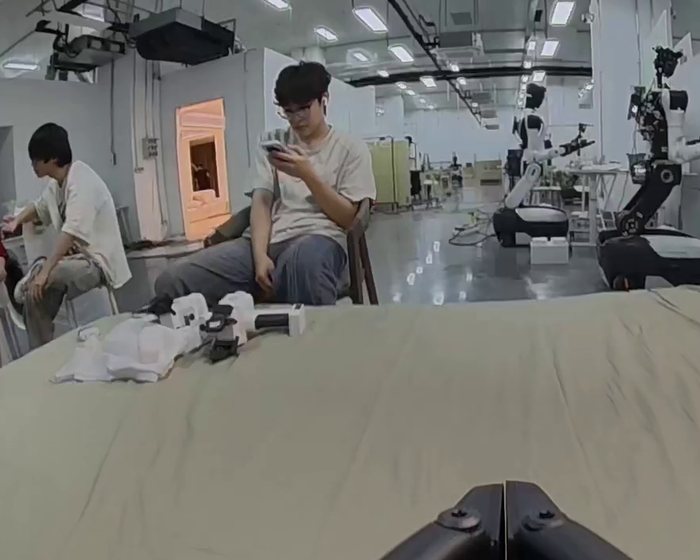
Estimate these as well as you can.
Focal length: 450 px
pixel (659, 463) z distance from camera = 38 centimetres.
distance camera to pixel (689, 187) = 318 centimetres.
depth of pixel (604, 301) = 91 centimetres.
